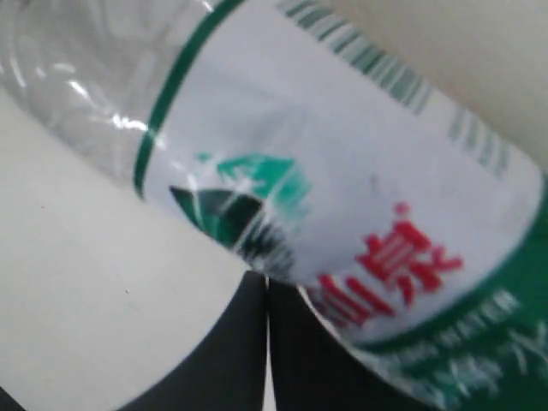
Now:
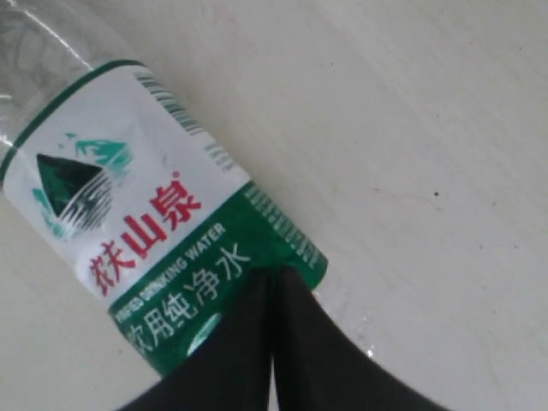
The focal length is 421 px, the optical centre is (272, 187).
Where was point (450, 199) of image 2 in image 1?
out of view
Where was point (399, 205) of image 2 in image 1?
out of view
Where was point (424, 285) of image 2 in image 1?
out of view
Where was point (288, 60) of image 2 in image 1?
[456, 33]
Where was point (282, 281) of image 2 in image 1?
on the gripper
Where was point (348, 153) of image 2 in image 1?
out of view
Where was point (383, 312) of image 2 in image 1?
out of view
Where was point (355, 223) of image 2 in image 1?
out of view
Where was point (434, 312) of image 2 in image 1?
out of view
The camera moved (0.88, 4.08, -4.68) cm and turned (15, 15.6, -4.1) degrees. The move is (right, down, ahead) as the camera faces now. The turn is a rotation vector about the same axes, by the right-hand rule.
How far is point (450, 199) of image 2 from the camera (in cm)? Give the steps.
Match in image 1: out of view, so can't triangulate
Depth ~ 15.1 cm
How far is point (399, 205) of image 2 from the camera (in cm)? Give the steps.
Match in image 1: out of view, so can't triangulate
Depth ~ 15.4 cm
